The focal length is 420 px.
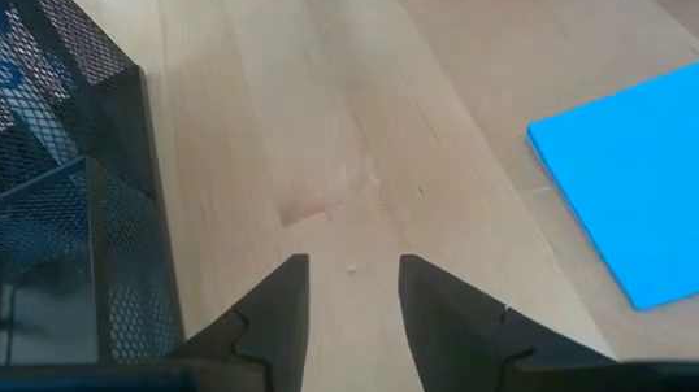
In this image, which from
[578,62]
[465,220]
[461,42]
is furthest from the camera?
[461,42]

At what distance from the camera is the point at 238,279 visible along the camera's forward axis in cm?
17.7

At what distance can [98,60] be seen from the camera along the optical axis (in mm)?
220

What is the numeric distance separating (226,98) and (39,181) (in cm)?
10.0

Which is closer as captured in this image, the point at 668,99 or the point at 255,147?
the point at 668,99

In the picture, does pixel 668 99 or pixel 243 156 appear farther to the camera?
pixel 243 156

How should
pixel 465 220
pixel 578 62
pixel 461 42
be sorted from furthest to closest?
pixel 461 42 > pixel 578 62 > pixel 465 220

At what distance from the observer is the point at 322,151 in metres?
0.199

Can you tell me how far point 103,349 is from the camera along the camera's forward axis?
0.124m

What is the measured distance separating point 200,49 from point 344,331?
19.2 centimetres

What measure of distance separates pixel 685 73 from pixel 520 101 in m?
0.060

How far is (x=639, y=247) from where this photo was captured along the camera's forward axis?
14.7cm

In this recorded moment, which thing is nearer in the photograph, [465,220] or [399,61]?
[465,220]

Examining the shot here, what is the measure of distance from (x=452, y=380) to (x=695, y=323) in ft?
0.346

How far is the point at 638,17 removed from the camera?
19.4 cm

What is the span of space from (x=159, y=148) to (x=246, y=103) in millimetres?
53

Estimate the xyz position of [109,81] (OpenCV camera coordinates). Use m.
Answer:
(-0.129, -0.062, 0.224)

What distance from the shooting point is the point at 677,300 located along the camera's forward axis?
13.9cm

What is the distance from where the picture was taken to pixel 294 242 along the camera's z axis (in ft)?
0.591

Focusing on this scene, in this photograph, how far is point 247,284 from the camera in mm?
175

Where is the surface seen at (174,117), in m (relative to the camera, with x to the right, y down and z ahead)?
(-0.097, -0.044, 0.233)

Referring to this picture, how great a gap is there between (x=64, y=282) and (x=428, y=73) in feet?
0.661

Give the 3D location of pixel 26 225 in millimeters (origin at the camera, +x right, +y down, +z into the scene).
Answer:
(-143, 13, 180)
